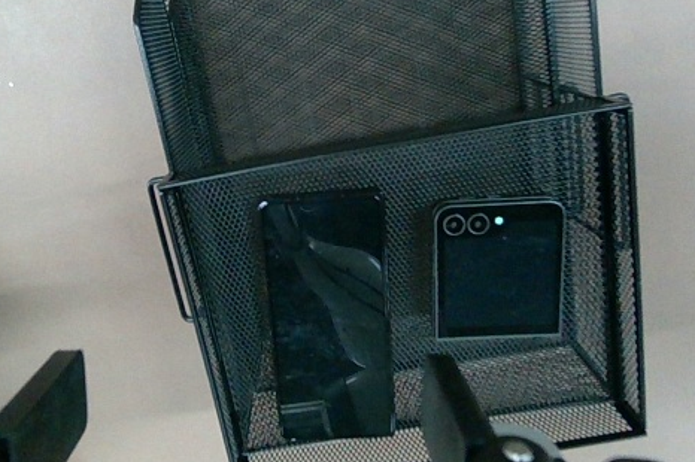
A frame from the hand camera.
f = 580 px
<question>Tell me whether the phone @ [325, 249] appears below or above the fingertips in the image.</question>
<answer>above</answer>
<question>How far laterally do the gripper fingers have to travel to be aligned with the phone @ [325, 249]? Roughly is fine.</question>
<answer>0.03 m to the right</answer>
